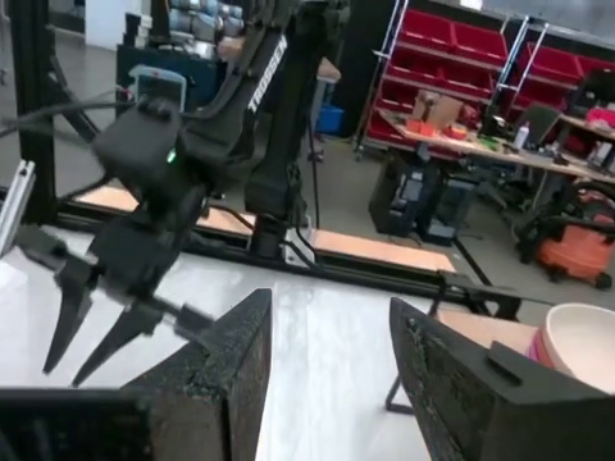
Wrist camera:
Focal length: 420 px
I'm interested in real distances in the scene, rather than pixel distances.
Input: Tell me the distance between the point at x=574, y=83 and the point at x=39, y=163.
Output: Measured point to point, the point at x=574, y=83 and the point at x=39, y=163 are 427.5 cm apart.
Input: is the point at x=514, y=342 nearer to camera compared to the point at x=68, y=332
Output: no
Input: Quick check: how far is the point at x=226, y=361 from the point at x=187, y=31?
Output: The point at x=226, y=361 and the point at x=187, y=31 sit about 258.5 cm from each other.
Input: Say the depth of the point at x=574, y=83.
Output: From the lens, the point at x=574, y=83 is about 368.5 cm away.
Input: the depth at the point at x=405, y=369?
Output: Seen from the camera, the point at x=405, y=369 lies at a depth of 9.4 cm.
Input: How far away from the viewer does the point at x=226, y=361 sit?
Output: From the viewpoint of this photo, the point at x=226, y=361 is 6.7 cm away.
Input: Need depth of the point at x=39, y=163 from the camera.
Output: The point at x=39, y=163 is at a depth of 57.0 cm.
